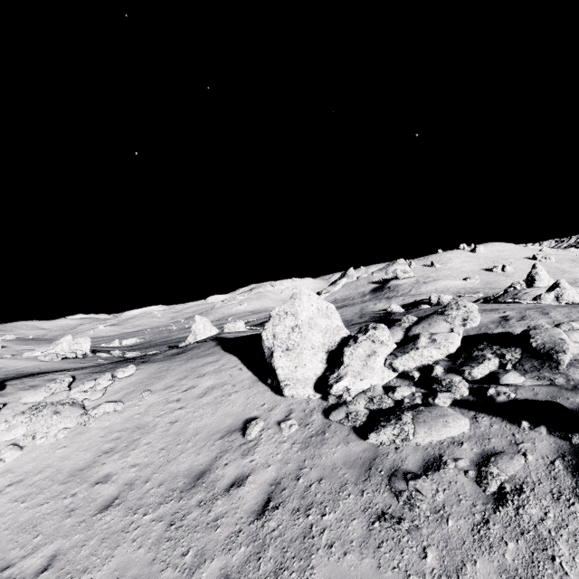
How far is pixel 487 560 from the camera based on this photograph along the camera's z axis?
3803mm

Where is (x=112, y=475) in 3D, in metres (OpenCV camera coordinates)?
(-4.86, 5.10, 7.95)

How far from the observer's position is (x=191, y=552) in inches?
210

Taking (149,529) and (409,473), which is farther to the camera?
(149,529)

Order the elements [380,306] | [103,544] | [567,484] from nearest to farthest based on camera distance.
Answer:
[567,484], [103,544], [380,306]

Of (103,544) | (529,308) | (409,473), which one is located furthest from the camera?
(529,308)

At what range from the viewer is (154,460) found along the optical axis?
818 cm

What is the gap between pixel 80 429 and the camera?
10570mm

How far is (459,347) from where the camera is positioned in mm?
8953

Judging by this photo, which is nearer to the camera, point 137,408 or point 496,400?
point 496,400

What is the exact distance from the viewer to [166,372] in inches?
553

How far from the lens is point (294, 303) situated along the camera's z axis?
11008 mm

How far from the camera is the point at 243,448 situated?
762 cm

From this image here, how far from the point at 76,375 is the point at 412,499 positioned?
57.3 feet

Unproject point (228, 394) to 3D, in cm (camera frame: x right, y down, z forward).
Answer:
(-221, 382, 1050)

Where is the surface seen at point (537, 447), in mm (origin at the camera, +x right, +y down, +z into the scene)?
(4249, 2701, 4953)

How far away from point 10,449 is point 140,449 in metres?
5.37

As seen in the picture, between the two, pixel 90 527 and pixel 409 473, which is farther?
pixel 90 527

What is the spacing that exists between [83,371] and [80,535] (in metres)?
12.1

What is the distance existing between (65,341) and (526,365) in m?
38.4

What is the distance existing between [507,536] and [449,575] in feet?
3.19

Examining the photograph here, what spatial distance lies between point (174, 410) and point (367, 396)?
694 centimetres

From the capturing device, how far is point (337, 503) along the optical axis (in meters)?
5.30
